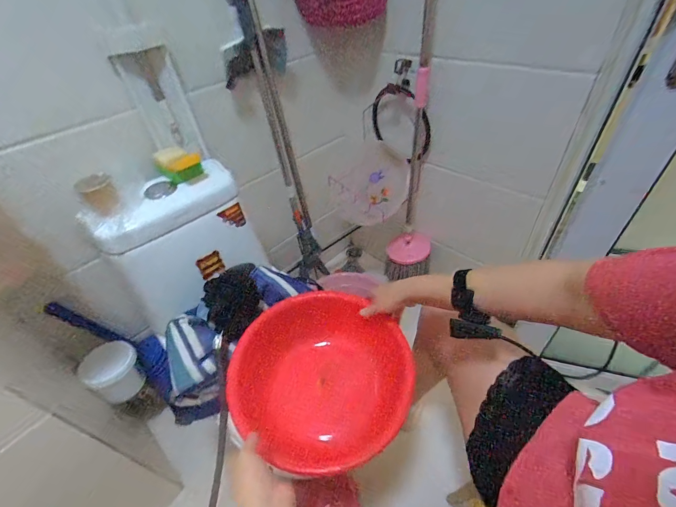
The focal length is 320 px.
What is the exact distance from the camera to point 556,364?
1.590 feet

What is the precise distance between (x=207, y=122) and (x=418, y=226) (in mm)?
819

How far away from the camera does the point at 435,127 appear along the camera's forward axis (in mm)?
929

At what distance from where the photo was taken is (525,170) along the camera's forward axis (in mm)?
954

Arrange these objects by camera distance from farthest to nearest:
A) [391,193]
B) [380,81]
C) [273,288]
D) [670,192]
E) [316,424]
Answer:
[391,193] → [380,81] → [273,288] → [316,424] → [670,192]

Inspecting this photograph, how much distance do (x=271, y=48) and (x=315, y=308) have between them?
839 mm

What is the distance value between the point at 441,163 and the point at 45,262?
1104mm

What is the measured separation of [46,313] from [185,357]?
433 mm

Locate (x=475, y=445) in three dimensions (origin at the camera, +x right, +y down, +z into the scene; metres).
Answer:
(0.219, 0.304, 0.507)

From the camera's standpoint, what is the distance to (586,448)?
288 millimetres

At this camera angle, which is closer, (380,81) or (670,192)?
(670,192)

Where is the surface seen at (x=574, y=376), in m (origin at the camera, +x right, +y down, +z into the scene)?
(0.352, 0.183, 0.476)

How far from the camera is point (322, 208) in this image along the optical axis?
125.4 cm

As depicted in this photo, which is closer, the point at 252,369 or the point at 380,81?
the point at 252,369

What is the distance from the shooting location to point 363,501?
884mm

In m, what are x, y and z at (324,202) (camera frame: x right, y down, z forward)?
(-0.050, -0.195, 1.227)

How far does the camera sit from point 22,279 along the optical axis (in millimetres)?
740

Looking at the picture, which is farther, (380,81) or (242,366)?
(380,81)

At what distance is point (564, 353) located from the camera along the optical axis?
1.556 ft

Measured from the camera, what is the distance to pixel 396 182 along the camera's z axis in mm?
1155

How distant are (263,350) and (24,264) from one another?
23.65 inches

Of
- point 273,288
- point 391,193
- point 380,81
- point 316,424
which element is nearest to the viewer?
point 316,424

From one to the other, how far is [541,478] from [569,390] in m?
0.17
